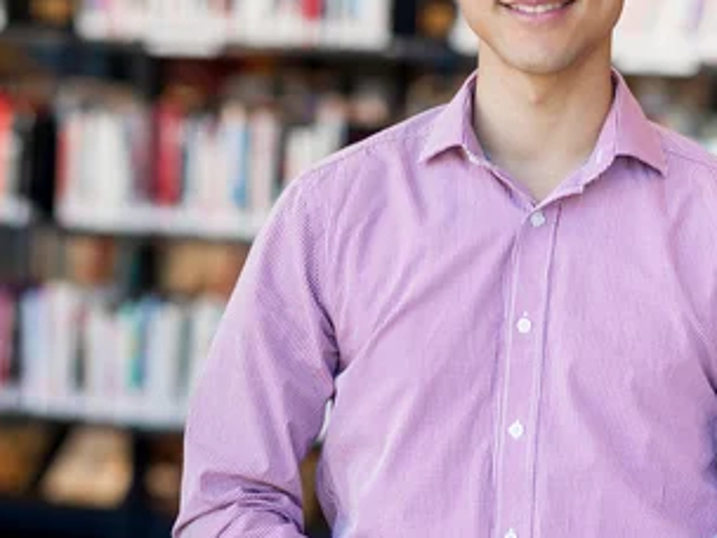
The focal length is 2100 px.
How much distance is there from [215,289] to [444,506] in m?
4.12

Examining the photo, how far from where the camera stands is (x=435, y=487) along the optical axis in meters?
1.82

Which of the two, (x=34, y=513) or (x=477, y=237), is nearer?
(x=477, y=237)

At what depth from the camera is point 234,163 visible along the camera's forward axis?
16.9ft

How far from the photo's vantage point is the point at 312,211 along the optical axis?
1.88 meters

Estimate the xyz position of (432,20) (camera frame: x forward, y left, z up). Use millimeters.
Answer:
(5749, -204, 684)

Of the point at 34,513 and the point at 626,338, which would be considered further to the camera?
the point at 34,513

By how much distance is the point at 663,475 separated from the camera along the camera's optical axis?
1801 millimetres

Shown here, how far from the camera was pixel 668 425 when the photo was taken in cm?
180

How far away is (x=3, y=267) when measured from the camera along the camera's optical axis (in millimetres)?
6854

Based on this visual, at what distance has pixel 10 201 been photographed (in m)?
5.31

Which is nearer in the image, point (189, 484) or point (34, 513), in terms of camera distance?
point (189, 484)

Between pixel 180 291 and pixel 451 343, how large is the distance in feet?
13.2

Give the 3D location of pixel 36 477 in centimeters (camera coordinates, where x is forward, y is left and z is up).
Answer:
(593, 91, -59)

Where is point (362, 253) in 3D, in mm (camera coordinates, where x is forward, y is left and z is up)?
(1877, -3, 14)

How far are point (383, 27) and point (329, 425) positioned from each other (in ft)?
10.6

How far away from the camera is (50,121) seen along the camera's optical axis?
5302 millimetres

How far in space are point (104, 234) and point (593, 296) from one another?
4.11 meters

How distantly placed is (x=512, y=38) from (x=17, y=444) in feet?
14.6

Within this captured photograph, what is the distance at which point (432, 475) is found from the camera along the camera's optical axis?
5.97 ft

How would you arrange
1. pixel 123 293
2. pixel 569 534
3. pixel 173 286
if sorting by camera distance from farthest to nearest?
1. pixel 173 286
2. pixel 123 293
3. pixel 569 534

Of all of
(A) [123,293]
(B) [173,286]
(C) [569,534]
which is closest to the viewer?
(C) [569,534]

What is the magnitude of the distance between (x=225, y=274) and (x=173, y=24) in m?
0.98
